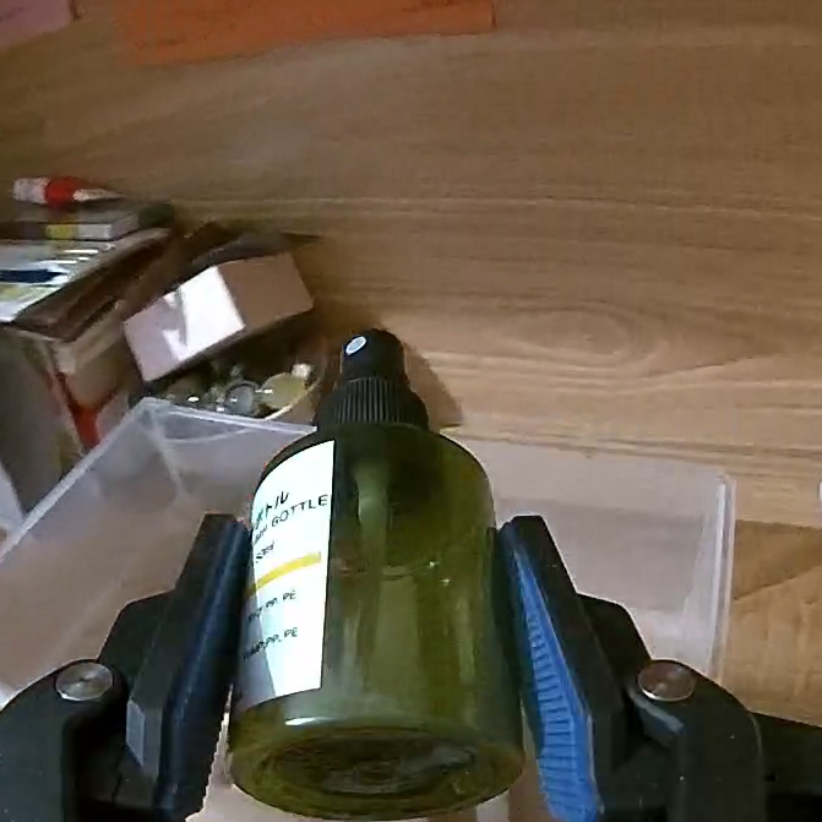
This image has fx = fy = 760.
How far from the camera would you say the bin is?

Approximately 266 mm

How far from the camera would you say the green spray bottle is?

Approximately 93 mm

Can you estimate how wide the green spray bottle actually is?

Approximately 35 mm

